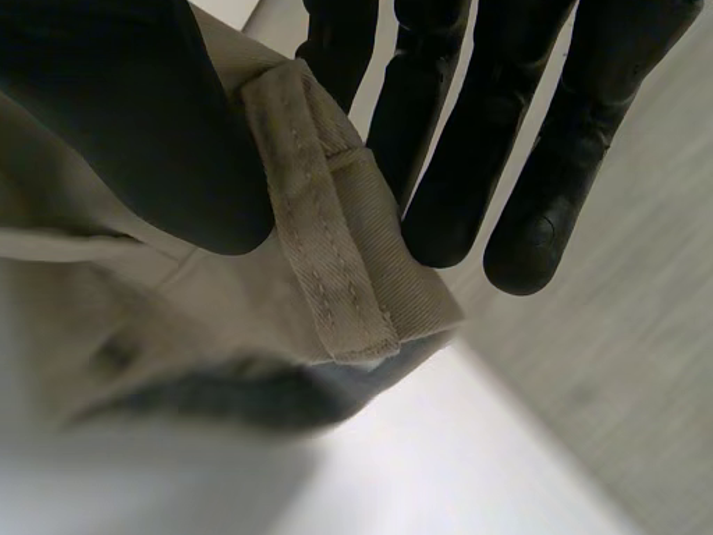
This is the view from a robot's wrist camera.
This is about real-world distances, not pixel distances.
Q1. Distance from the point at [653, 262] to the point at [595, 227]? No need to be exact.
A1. About 3 inches

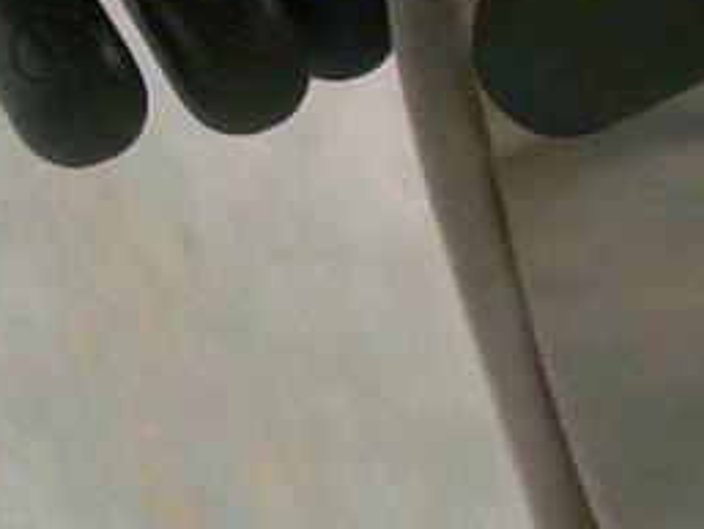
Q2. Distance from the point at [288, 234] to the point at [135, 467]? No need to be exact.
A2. About 7 inches

